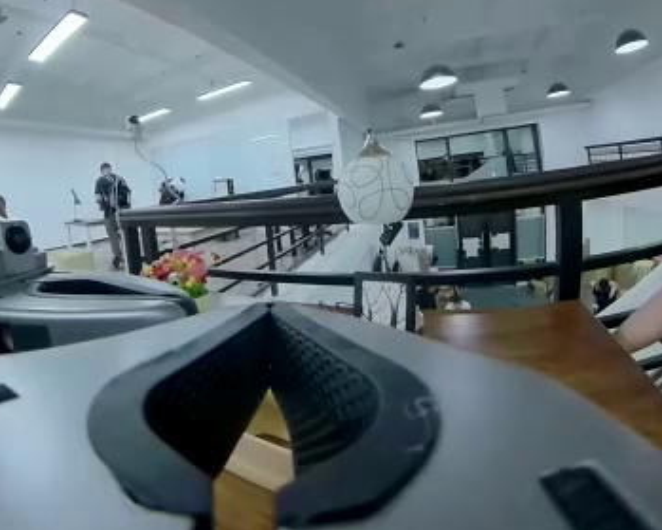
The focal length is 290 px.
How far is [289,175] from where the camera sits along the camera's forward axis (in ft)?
16.353

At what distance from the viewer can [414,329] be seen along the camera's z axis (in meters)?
0.516

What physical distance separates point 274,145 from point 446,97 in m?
3.747

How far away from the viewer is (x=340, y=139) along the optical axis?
487.3cm

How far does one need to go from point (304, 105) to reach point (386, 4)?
2400 millimetres

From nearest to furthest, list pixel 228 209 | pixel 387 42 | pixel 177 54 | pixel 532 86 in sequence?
pixel 228 209
pixel 177 54
pixel 387 42
pixel 532 86

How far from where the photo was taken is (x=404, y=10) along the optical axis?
284.0 cm

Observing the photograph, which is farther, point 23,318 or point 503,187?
point 503,187

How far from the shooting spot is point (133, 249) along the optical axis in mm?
1101

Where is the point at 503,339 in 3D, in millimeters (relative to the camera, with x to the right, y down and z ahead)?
(319, 150, 535)

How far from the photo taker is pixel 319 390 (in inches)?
3.67

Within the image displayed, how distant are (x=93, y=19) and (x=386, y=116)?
5729 mm

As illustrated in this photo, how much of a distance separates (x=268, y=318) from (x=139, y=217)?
1.157 m

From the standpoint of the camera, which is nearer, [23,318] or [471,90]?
[23,318]

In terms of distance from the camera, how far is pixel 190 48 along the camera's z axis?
2.824 m

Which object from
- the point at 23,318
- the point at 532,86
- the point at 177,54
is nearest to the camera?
the point at 23,318

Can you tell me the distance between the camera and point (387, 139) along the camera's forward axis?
20.298 ft

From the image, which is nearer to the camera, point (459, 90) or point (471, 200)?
point (471, 200)

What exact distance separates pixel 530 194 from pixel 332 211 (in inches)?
18.97

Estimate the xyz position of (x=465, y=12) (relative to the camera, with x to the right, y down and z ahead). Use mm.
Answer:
(2165, -3360, 2985)

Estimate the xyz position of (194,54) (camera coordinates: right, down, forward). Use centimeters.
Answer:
(-189.6, -291.2, 299.2)

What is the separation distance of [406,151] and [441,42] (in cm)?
266.8

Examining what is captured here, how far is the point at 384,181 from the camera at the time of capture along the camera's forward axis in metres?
0.433
